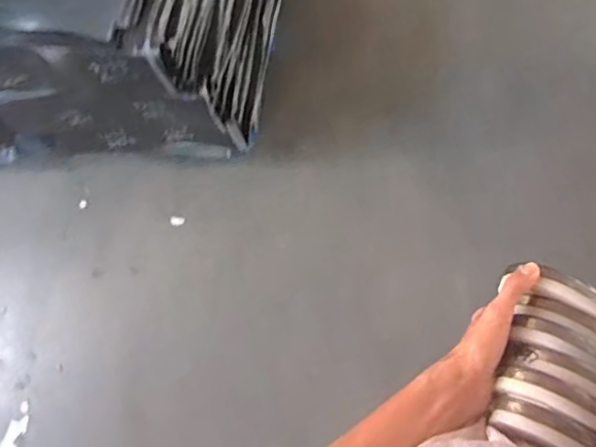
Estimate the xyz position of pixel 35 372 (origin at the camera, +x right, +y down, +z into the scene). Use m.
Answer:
(-0.701, 0.394, 1.792)

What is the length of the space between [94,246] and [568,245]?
4.565 ft

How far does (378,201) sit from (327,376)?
498mm

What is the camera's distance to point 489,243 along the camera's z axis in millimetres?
1578

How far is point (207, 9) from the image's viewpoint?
1.416 metres

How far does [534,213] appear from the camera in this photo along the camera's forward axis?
156.4cm

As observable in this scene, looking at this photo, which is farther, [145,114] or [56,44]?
[145,114]

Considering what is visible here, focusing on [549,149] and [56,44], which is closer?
[56,44]

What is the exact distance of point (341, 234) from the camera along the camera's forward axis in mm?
1671

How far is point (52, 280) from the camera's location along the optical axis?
1.869 m

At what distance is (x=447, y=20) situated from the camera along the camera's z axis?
1783 mm

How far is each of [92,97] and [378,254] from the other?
844 mm

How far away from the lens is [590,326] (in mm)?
522

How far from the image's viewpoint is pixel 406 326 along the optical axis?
156.1 cm

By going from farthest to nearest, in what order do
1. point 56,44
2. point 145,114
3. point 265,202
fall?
1. point 265,202
2. point 145,114
3. point 56,44

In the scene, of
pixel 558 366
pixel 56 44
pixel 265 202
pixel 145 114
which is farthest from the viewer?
pixel 265 202

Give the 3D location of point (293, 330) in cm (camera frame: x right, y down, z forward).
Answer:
(-0.2, 29.3, 168.9)

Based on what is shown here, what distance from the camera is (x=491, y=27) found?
68.03 inches

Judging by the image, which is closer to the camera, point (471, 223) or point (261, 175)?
point (471, 223)

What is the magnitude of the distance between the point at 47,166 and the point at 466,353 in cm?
168.3

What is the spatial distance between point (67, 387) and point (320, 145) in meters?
0.953

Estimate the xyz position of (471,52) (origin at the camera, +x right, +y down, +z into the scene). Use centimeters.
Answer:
(55.0, -54.3, 172.0)

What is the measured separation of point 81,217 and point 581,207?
4.898ft
